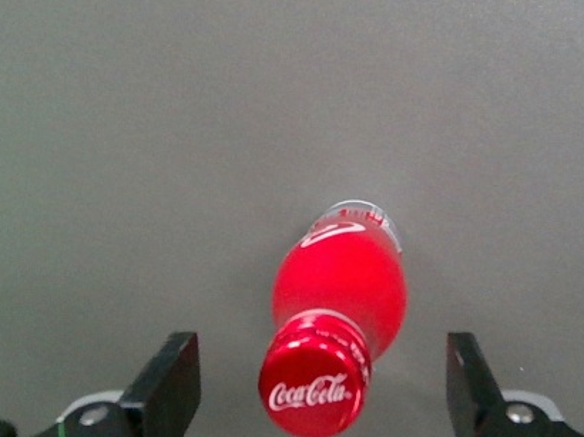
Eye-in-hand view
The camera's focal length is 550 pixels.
Measured from the fingertips in the gripper frame, the bottle lies 0.007 meters to the right, 0.014 meters up and 0.014 meters forward.
Laterally, the cap at (316, 372) lies away from the gripper tips by 0.002 meters to the right.
From the lens, the cap at (316, 372) is about 0.129 meters away.
